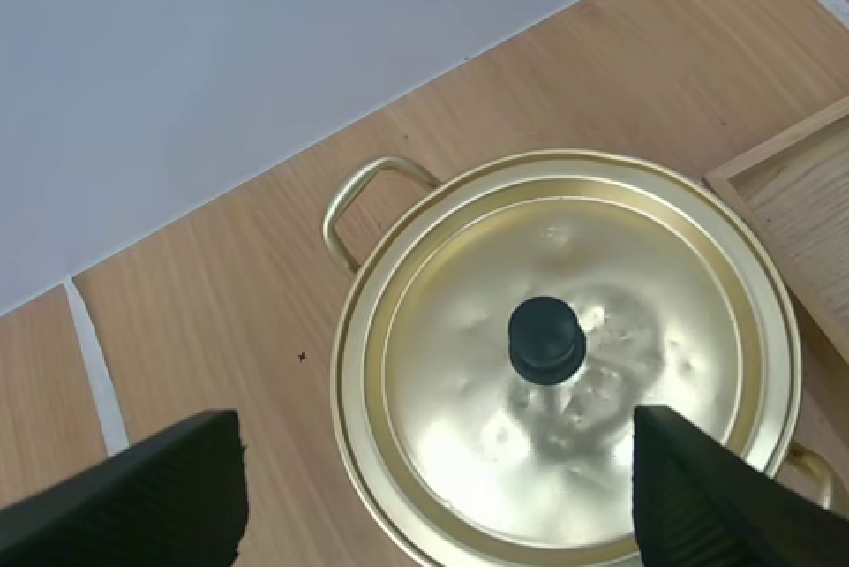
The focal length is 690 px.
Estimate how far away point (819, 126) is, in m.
0.32
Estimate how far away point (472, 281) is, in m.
0.27
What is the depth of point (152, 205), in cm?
37.4
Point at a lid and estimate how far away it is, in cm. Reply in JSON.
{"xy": [510, 438], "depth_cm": 23.8}
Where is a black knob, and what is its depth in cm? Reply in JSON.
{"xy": [546, 336], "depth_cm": 22.3}
